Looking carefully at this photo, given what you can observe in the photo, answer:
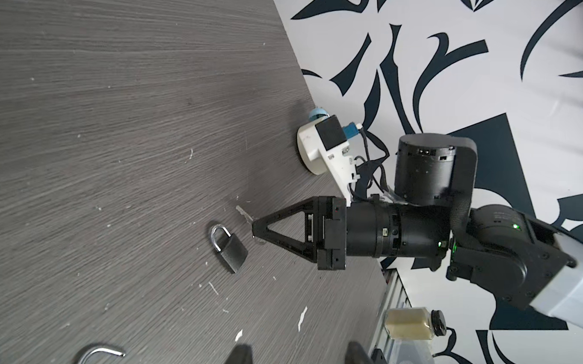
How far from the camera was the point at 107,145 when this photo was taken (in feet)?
0.831

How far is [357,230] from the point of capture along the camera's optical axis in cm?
29.3

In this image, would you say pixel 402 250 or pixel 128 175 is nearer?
pixel 128 175

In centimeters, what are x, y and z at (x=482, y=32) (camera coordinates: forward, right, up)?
(47.8, 31.3, 22.8)

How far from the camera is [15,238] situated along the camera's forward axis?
0.191 meters

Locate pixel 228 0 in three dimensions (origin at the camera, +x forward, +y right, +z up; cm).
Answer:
(45.1, -9.6, 25.7)

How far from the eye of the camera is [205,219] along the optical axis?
31.2 centimetres

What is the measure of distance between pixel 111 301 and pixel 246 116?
268 millimetres

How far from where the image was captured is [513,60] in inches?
18.43

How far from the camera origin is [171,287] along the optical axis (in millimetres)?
261

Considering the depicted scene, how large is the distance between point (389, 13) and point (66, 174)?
54.6 centimetres

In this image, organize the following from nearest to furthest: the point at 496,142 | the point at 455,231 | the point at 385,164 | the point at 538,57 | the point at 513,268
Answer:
the point at 513,268
the point at 455,231
the point at 538,57
the point at 496,142
the point at 385,164

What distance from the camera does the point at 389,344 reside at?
562 millimetres

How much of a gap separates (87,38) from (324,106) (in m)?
0.462

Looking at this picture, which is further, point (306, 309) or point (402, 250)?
point (306, 309)

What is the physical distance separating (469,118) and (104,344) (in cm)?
59.7

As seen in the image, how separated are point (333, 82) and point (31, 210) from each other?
21.40 inches

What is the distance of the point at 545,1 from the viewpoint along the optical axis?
43.2cm

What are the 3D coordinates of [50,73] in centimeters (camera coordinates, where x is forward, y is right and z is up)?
(23.6, -19.3, 8.1)

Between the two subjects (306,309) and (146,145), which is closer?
(146,145)

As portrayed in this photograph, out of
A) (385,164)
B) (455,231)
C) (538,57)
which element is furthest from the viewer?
(385,164)

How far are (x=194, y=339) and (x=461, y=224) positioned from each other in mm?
271

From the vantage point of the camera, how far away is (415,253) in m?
0.292
